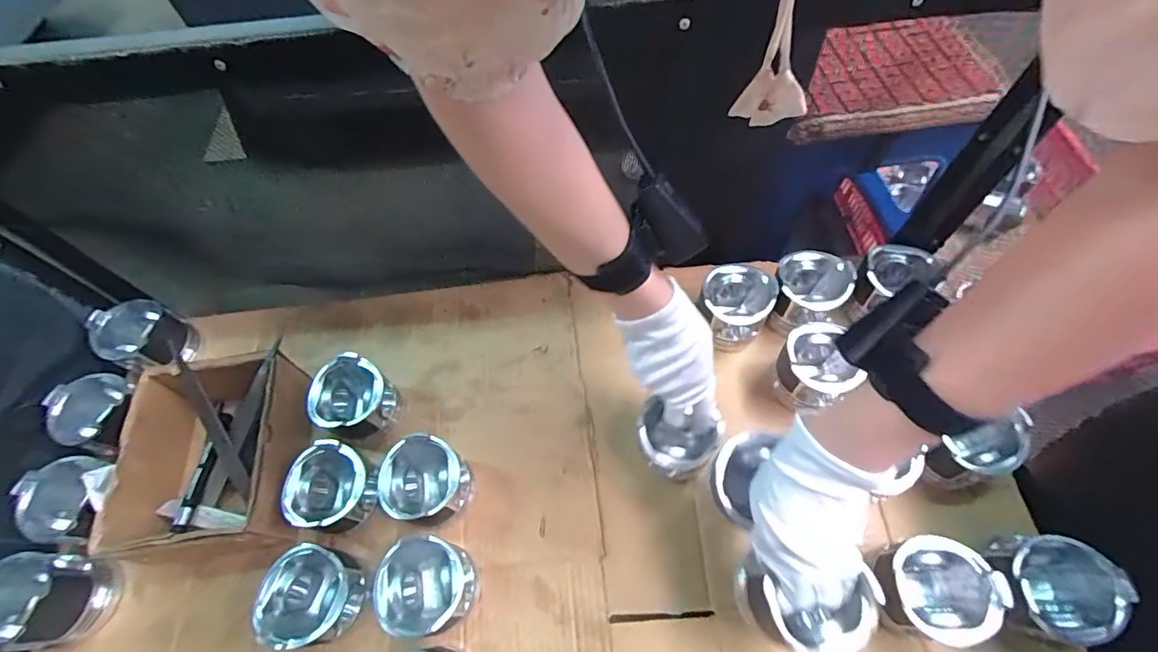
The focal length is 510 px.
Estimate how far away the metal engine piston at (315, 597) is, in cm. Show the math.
Opposite edges: (255, 597), (365, 597)
True span ≈ 10.5 cm
Span in pixels = 365 − 255 = 110 px
Depth = focal length × true span ÷ span in pixels = 510 × 10.5 ÷ 110 = 48.7 cm
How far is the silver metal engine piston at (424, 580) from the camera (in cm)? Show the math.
Opposite edges: (371, 586), (478, 586)
True span ≈ 10.3 cm
Span in pixels = 478 − 371 = 107 px
Depth = focal length × true span ÷ span in pixels = 510 × 10.3 ÷ 107 = 49.1 cm
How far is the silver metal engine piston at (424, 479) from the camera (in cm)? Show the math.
Opposite edges: (376, 479), (473, 479)
True span ≈ 10.3 cm
Span in pixels = 473 − 376 = 97 px
Depth = focal length × true span ÷ span in pixels = 510 × 10.3 ÷ 97 = 54.2 cm
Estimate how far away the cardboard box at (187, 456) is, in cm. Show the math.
Opposite edges: (120, 443), (309, 443)
True span ≈ 20.6 cm
Span in pixels = 309 − 120 = 189 px
Depth = focal length × true span ÷ span in pixels = 510 × 20.6 ÷ 189 = 55.6 cm
